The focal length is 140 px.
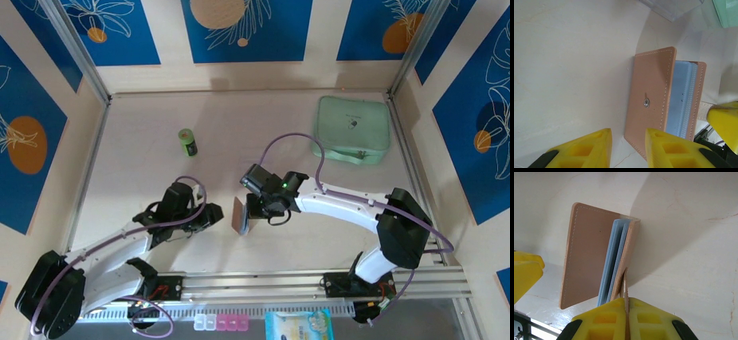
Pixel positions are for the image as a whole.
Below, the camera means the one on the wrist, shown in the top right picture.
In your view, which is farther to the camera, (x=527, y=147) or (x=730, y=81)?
(x=730, y=81)

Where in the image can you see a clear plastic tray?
(671, 7)

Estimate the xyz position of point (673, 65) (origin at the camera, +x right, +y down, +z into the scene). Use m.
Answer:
(0.038, -0.015, 0.111)

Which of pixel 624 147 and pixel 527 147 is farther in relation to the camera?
pixel 624 147

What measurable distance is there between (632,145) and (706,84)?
367 millimetres

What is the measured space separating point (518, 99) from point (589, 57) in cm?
6.4

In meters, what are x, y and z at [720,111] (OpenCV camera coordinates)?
(0.094, 0.027, 0.137)

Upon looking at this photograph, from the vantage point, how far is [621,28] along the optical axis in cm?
15.2

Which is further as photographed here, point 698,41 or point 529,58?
point 698,41

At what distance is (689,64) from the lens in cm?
13.6

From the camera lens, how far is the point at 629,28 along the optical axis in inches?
6.28

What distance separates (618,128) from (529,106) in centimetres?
10.1

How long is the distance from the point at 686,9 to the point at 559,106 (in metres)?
0.27

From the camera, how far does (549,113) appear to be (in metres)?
0.11

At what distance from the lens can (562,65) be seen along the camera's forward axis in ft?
0.37

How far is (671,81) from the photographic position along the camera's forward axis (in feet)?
0.37

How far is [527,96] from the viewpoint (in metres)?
0.10

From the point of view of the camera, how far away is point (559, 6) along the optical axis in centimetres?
10.4
